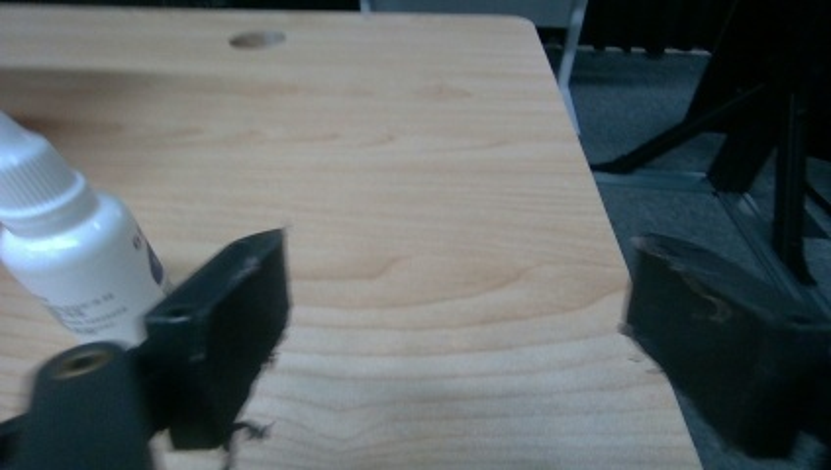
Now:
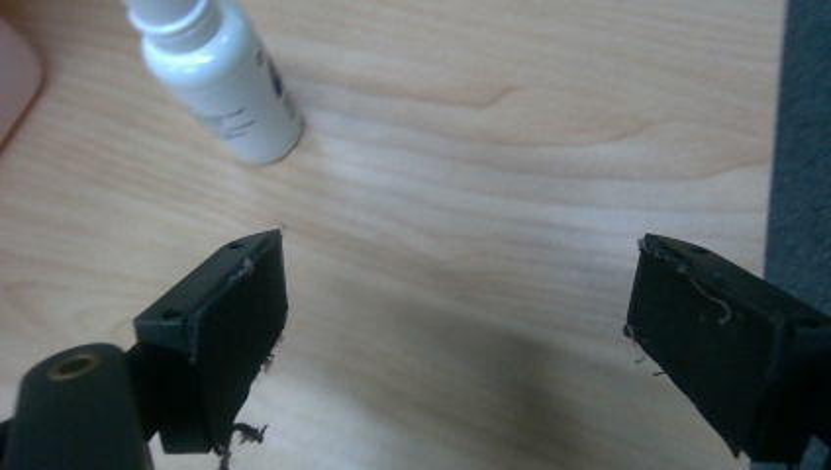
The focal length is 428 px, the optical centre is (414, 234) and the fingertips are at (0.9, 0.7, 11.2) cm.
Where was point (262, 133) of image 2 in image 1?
[135, 326]
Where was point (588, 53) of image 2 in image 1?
[458, 224]
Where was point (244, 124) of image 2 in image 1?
[111, 313]
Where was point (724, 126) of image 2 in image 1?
[584, 263]
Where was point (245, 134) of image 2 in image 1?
[113, 325]
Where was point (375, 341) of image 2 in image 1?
out of view
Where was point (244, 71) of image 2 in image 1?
[115, 254]
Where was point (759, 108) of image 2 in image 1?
[605, 246]
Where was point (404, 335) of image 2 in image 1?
out of view
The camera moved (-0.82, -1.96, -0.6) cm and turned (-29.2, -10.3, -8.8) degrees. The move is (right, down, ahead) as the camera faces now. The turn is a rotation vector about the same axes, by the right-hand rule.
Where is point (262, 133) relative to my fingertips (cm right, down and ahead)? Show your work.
Match in image 1: (135, 326)
Lens distortion: small
With the camera's turn undone = (135, 326) rotated by (29.2, 10.3, 8.8) degrees = (232, 68)
Parallax in y = 68 - 133 = -65 px
Pixels from centre = 68 - 234 = -166 px
Depth = (focal length × move down - pixels from centre × move ahead) / parallax = (428 × (-1.96) - (-166) × (-0.6)) / (-65) = (-838.88 - 99.6) / (-65) = -938.48 / (-65) = 14.4 cm
Right of the camera = (x - centre x) × depth / focal length = (262 - 414) × 14.4 / 428 = -5.1 cm
Down from the camera = (y - centre y) × depth / focal length = (133 - 234) × 14.4 / 428 = -3.4 cm
From the fingertips = (right, down, depth) - fingertips = (-5.1, -3.4, 14.4) - (0.9, 0.7, 11.2) = (-6.0, -4.1, 3.2) cm
Between the fingers? no
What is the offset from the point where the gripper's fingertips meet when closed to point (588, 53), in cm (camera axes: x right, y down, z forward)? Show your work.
Match in image 1: (458, 224)
Lens distortion: small
With the camera's turn undone = (458, 224) rotated by (29.2, 10.3, 8.8) degrees = (574, -8)
Parallax in y = -8 - 53 = -61 px
Pixels from centre = -8 - 234 = -242 px
Depth = (focal length × move down - pixels from centre × move ahead) / parallax = (428 × (-1.96) - (-242) × (-0.6)) / (-61) = (-838.88 - 145.2) / (-61) = -984.08 / (-61) = 16.1 cm
Right of the camera = (x - centre x) × depth / focal length = (588 - 414) × 16.1 / 428 = 6.5 cm
Down from the camera = (y - centre y) × depth / focal length = (53 - 234) × 16.1 / 428 = -6.8 cm
From the fingertips = (right, down, depth) - fingertips = (6.5, -6.8, 16.1) - (0.9, 0.7, 11.2) = (5.6, -7.5, 4.9) cm
Between the fingers? no
